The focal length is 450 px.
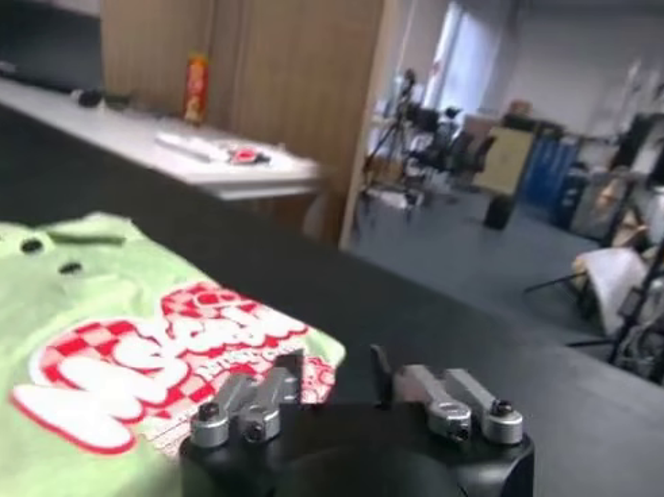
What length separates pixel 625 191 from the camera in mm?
2951

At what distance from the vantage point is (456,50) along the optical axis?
262.08 inches

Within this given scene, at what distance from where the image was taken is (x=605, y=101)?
259.88 inches

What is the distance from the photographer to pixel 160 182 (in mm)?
655

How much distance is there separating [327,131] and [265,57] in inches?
12.62

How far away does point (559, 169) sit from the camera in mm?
6941

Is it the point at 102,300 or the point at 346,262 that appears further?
the point at 346,262

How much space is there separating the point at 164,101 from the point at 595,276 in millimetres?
2548

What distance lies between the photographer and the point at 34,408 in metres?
0.171

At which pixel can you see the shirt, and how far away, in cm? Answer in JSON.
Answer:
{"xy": [175, 357], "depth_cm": 21.8}

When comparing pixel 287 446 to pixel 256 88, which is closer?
pixel 287 446

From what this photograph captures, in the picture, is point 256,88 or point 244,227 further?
point 256,88

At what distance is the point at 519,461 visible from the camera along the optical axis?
14.2 centimetres

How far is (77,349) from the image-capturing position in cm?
20.6

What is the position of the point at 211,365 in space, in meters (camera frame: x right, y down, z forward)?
(-0.060, 0.058, 0.220)

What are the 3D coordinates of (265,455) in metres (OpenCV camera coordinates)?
(-0.021, 0.066, 0.140)

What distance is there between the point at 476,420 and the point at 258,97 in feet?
4.946

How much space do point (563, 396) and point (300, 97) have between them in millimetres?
1316
